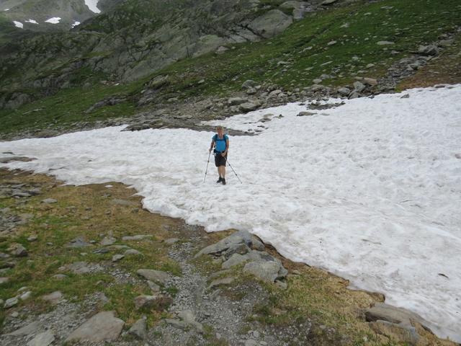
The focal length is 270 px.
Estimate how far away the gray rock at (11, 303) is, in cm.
622.7
